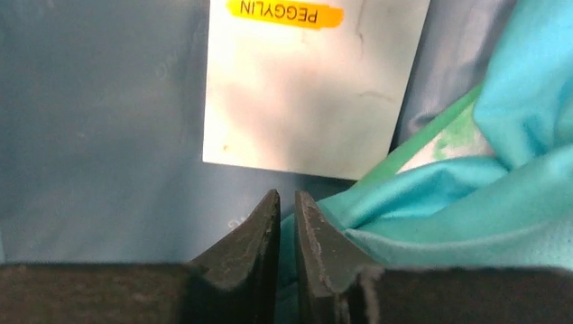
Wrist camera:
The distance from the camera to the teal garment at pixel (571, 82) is 0.111 m.
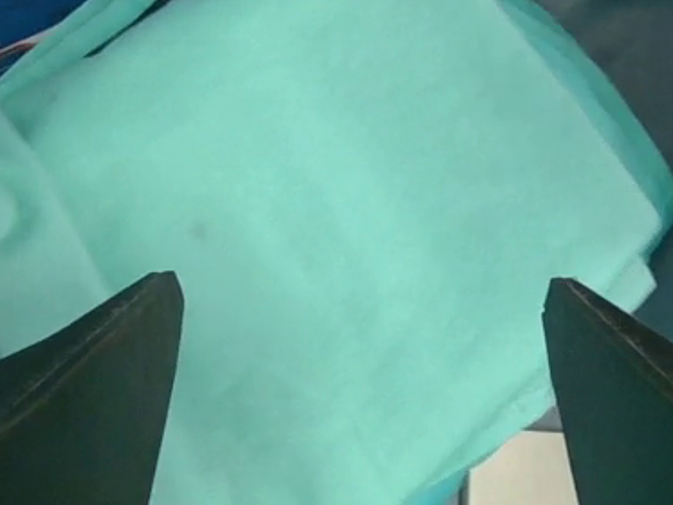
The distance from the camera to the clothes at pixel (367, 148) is 0.271 m.
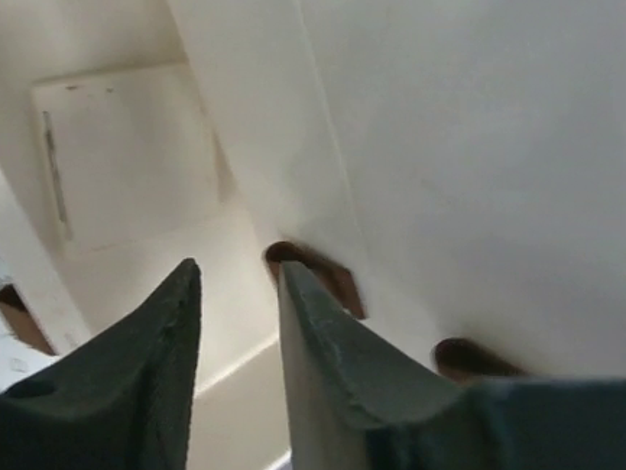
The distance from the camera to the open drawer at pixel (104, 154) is 0.272 m.
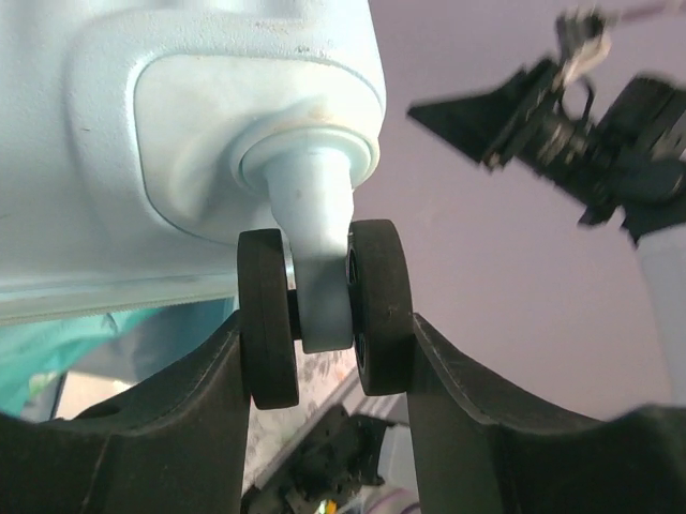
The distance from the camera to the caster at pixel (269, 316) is 0.125 m.
